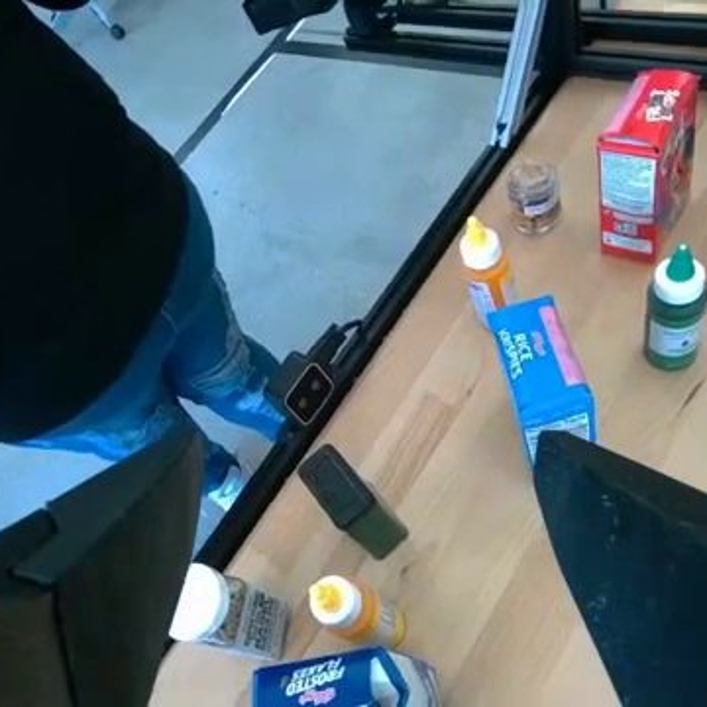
### Say the green lid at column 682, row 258 is blown rightward. Does it drift toward the middle or the edge of the image? Return JSON.
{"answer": "the edge"}

### If this photo were printed on thin paper and viewed from the back against a light, which side would the green lid be on, right or left? Return JSON.
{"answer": "left"}

